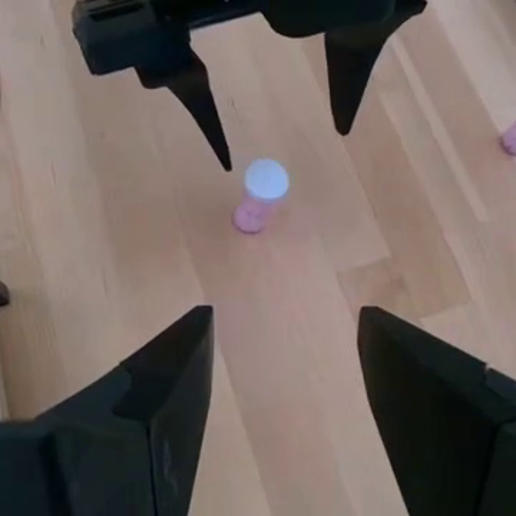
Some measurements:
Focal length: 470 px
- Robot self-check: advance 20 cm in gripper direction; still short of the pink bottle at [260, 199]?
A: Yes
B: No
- B
